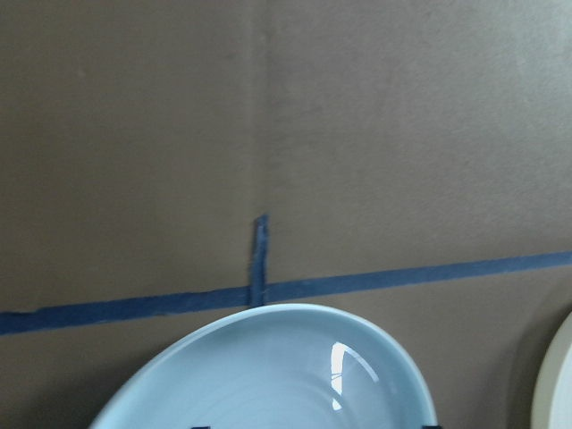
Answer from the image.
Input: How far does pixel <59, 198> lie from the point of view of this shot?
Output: 17.5 cm, roughly.
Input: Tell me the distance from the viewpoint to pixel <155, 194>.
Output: It's 18.8 cm away.
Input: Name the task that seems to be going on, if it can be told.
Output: Unclear, possibly handling dishes
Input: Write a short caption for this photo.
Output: Pale dishes on a taped brown surface
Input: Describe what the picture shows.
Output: A glossy, pale bluish-white dish sits at the bottom of a brownish-grey surface marked with blue tape lines, with the edge of another white rounded object at the right.
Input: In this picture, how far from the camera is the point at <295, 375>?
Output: Estimated at 20.9 cm.
